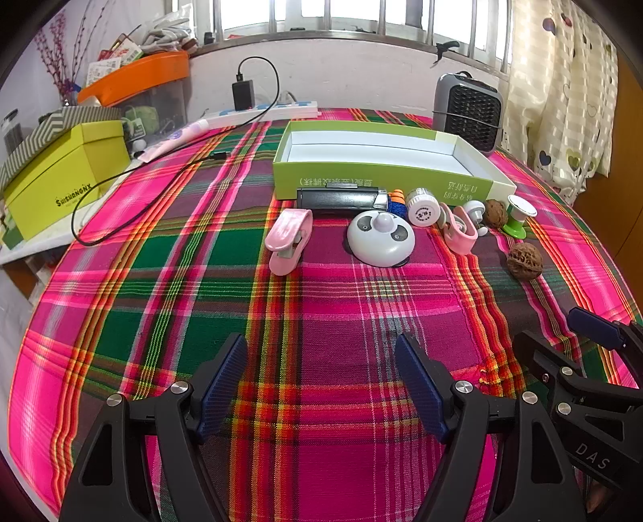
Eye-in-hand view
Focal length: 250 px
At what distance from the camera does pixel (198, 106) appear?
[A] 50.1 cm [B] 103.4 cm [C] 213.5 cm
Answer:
[A]
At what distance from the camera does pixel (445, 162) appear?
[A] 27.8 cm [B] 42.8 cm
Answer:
[A]
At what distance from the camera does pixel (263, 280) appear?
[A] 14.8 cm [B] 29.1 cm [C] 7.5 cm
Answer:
[A]
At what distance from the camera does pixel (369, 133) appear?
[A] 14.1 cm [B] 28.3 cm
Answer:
[B]
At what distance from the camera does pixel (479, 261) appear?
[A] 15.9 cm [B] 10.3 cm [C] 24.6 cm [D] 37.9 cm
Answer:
[A]
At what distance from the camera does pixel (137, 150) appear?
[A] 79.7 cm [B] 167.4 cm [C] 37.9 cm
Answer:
[C]
